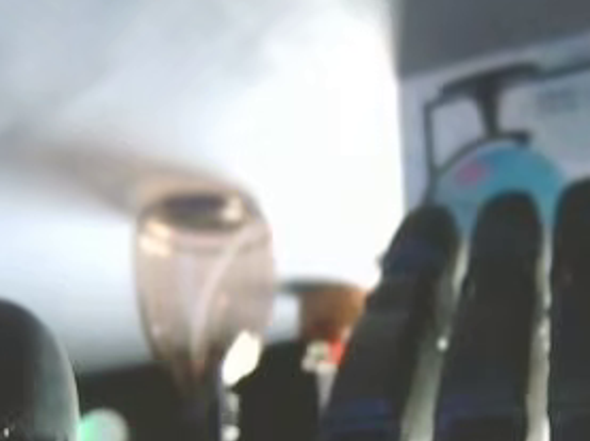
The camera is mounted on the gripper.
Work out whether the spot at pixel (209, 90) or the spot at pixel (231, 9) is the more distant one. spot at pixel (209, 90)
Where along the depth axis is the spot at pixel (94, 290), counting from the camera in inches? 19.2
Say the depth of the spot at pixel (303, 22). Measure in inches. 9.5
distance camera the spot at pixel (56, 150)
Measure in inches. 12.9
